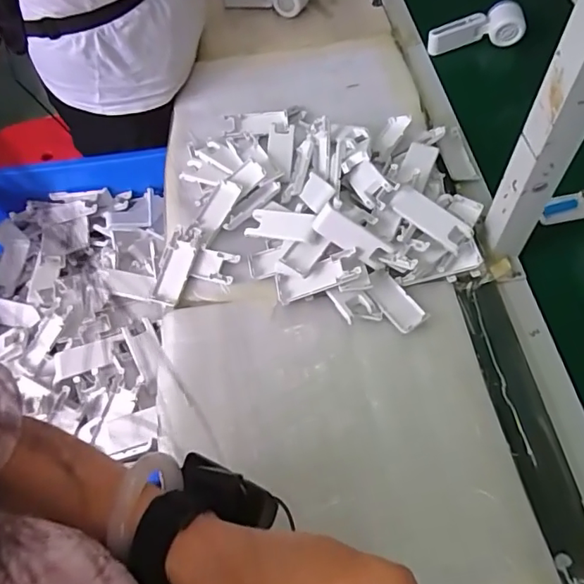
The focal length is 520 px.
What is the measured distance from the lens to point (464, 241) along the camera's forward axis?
637 millimetres

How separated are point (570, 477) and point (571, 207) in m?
0.355

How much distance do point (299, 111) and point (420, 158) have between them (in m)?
0.222

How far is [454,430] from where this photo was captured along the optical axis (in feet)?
1.835

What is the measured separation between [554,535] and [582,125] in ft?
1.278

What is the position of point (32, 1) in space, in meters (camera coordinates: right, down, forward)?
(-0.356, -0.400, 0.666)

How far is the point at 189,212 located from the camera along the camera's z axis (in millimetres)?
731

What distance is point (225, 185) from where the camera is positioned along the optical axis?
703 millimetres

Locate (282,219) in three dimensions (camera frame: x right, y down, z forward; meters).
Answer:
(-0.012, -0.097, 0.662)

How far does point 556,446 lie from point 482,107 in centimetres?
64.9

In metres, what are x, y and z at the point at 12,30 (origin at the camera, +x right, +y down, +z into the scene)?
(-0.452, -0.425, 0.792)

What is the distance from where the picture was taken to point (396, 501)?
21.52 inches

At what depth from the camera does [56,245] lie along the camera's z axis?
86.5 centimetres

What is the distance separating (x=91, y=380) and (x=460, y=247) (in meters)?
0.497

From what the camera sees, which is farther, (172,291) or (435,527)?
(172,291)

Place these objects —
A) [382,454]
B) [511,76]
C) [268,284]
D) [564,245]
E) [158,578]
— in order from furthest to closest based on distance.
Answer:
[511,76], [564,245], [268,284], [382,454], [158,578]

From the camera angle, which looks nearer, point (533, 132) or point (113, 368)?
point (533, 132)

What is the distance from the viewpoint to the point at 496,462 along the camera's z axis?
0.538 m

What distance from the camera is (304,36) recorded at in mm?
896

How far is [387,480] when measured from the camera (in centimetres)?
55.6

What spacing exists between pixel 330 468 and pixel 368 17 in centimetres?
77.1

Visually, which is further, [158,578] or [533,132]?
[533,132]

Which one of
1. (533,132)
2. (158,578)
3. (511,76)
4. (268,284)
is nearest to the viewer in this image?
(158,578)
